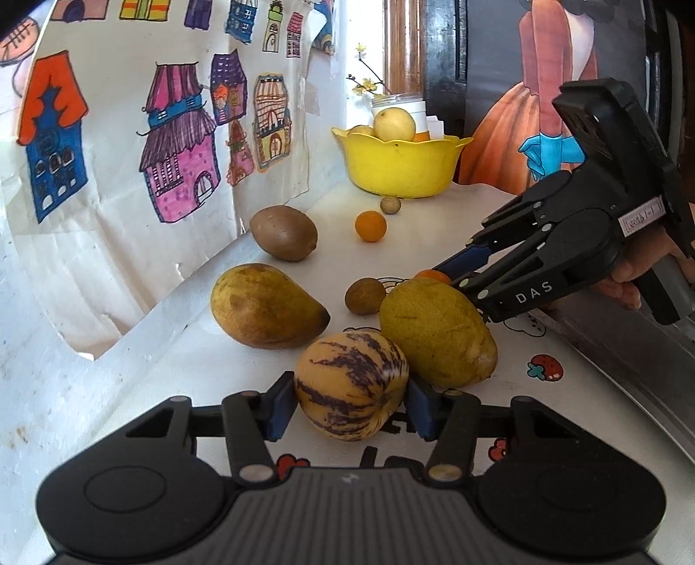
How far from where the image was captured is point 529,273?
0.472 ft

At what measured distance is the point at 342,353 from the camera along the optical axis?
0.421 ft

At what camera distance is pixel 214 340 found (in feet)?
0.681

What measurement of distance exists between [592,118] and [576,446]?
0.503 ft

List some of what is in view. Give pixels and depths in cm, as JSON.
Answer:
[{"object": "big yellow-green mango", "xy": [435, 335], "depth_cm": 15.1}, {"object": "striped yellow-and-purple melon", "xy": [352, 383], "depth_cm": 12.1}, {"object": "yellow bowl", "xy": [400, 165], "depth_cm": 41.3}, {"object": "small brown fruit", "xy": [365, 296], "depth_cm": 22.7}, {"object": "tan ball", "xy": [390, 204], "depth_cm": 41.1}, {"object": "kiwi", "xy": [285, 233], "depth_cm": 28.1}]

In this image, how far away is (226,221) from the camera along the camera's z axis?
24.9 cm

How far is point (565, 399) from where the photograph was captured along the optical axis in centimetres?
16.5

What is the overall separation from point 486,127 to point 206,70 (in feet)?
2.431

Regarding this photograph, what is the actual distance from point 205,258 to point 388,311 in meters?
0.147

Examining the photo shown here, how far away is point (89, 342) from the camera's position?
0.372ft

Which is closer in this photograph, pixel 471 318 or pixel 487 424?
pixel 487 424

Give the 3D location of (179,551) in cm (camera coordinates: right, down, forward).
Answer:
(-2.9, 4.2, 3.6)

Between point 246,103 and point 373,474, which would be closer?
point 373,474

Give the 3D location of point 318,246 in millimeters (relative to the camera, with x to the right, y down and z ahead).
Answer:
(-34, -59, 336)

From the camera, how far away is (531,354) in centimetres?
20.0

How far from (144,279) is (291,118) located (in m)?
0.263

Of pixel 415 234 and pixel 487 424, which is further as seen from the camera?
pixel 415 234

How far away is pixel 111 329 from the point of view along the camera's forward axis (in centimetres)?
12.9
